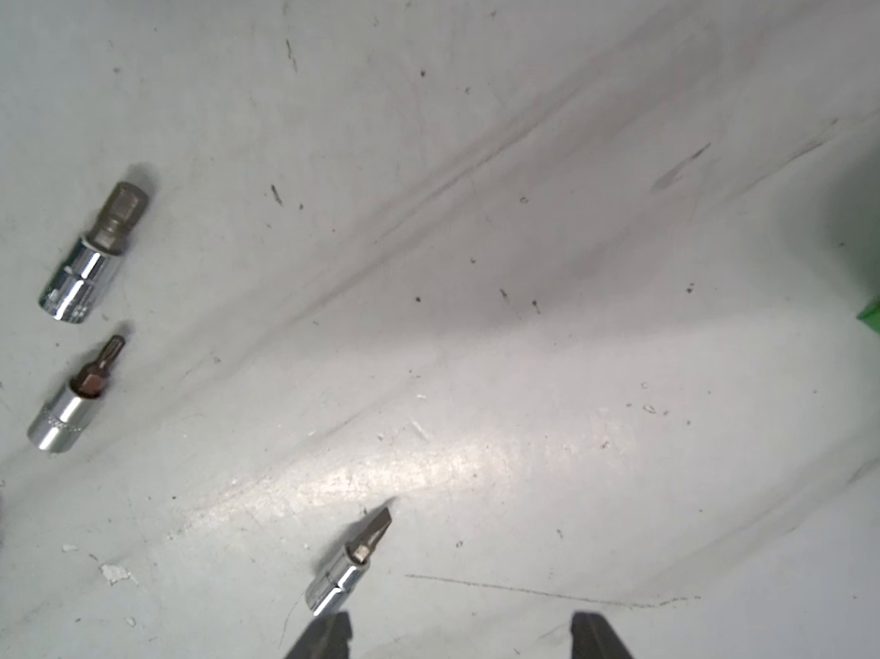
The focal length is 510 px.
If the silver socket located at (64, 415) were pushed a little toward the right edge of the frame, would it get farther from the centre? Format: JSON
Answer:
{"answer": "no"}
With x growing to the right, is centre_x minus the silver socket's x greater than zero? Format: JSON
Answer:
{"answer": "yes"}
